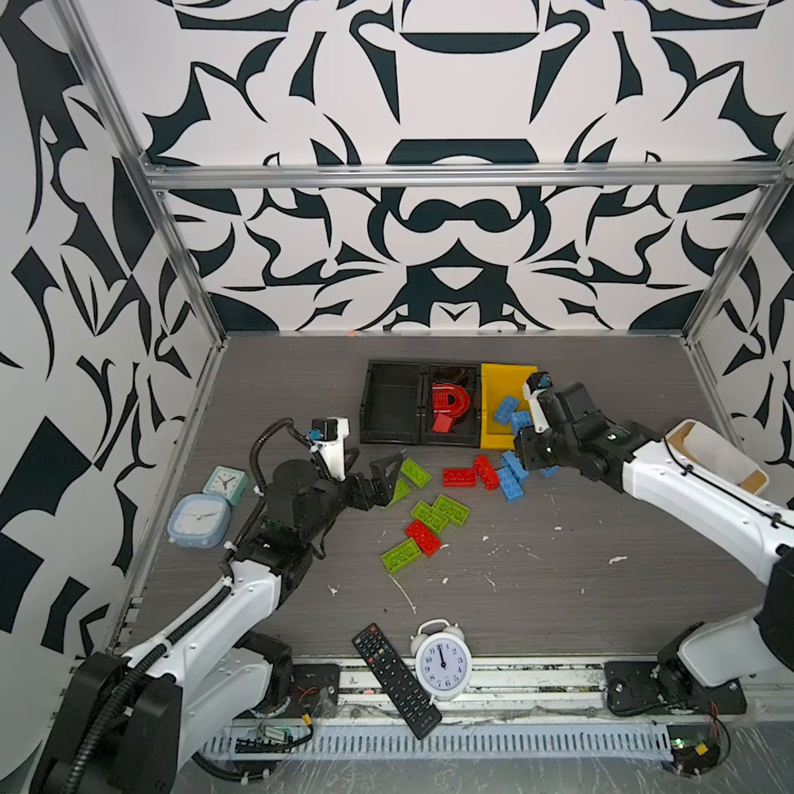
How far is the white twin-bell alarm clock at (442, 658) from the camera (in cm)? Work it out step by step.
Edge pixels: (414, 665), (471, 651)
Actual span ≈ 8.8 cm
Apparent span = √((471 − 414)² + (665 − 651)²) = 59 px
Focal length ≈ 500 px
Depth = focal length × actual span / apparent span = 500 × 8.8 / 59 = 74.6 cm
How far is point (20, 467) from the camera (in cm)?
67.6
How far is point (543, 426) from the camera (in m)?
0.780
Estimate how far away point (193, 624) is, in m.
0.493
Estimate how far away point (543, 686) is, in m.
0.768
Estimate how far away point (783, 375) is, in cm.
97.3
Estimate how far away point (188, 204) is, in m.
1.017
